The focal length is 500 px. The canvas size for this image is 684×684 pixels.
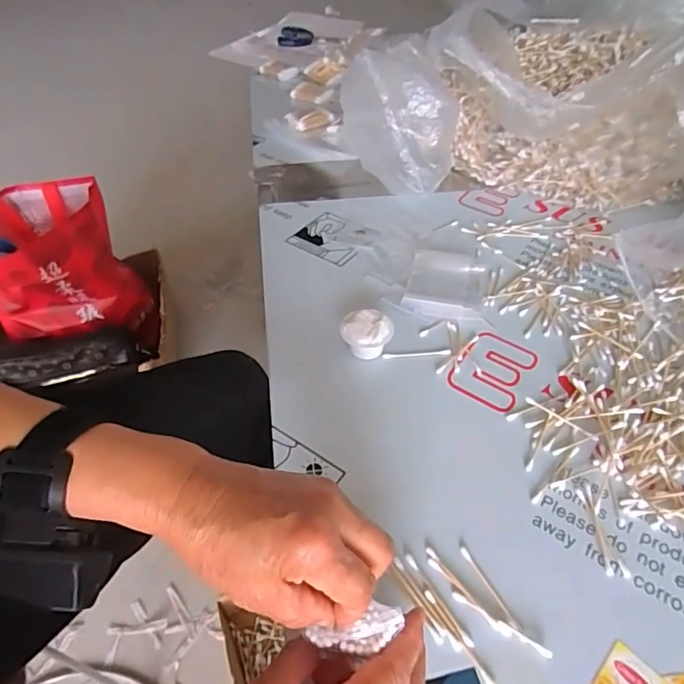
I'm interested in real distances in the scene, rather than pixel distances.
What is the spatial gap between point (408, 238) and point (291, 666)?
498mm

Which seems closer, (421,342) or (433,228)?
(421,342)

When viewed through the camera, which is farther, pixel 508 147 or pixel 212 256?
pixel 212 256

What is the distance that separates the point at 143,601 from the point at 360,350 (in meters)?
0.575

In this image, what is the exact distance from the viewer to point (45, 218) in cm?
95.8

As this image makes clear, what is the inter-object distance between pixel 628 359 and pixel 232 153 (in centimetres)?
113.9

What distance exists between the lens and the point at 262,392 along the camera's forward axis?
490mm

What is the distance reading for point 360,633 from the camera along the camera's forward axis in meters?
0.276

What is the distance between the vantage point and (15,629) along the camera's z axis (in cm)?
34.8

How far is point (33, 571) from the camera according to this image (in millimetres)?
264

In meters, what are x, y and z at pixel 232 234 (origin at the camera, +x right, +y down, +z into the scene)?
(-0.282, -0.282, 1.296)

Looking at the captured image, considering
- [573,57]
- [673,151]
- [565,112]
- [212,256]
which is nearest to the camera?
[565,112]

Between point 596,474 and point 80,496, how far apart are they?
1.264 feet

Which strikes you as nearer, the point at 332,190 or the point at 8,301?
the point at 332,190

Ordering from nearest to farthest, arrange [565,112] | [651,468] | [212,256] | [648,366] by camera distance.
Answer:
1. [651,468]
2. [648,366]
3. [565,112]
4. [212,256]

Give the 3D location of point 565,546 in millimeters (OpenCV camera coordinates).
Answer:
(174, 159, 381)

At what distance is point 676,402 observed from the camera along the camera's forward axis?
455 millimetres

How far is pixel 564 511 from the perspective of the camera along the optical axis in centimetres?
39.9

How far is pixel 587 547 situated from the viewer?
38.0 centimetres

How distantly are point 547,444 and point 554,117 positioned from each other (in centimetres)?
39.8

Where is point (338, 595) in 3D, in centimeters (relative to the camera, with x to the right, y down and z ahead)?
(-0.1, 12.7, 25.1)

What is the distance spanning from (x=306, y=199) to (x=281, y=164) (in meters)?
0.120

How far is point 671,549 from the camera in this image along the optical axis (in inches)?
14.77
